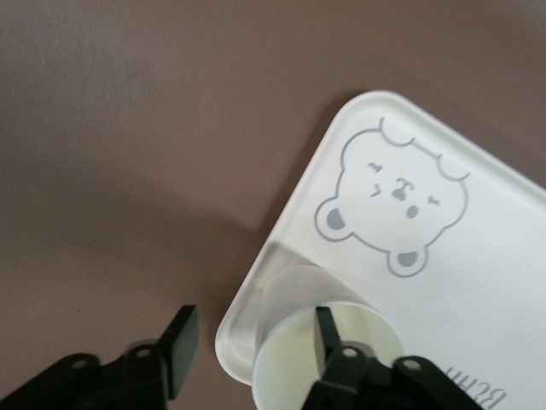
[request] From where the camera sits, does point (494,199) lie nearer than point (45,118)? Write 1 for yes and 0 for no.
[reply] 0
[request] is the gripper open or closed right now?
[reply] it's open
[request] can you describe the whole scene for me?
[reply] a white tray with rounded corners and a grey line drawing of a bear's face lies on a plain brown surface. a white cup sits at the tray's lower left corner, with one of the gripper's black fingers overlapping it. the other black finger is off to the left, over the bare surface.
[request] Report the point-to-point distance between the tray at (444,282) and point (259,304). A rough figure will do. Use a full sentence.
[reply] In the real scene, the tray at (444,282) and point (259,304) are separated by 14 centimetres, point to point.
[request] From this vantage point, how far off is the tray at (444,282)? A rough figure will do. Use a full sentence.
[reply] The distance between the camera and the tray at (444,282) comes out to 25 centimetres.
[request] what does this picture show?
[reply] a black two-fingered gripper reaching toward a white cup on a white tray with a cartoon bear face on it.
